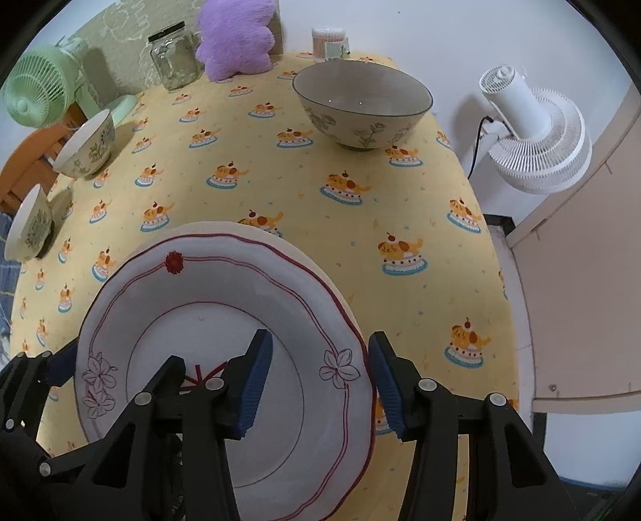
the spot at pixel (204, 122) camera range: 26 centimetres
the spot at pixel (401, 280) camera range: 18 centimetres
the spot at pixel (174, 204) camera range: 21 centimetres
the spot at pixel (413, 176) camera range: 22 centimetres
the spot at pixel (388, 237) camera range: 19 centimetres
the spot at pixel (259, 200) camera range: 21 centimetres
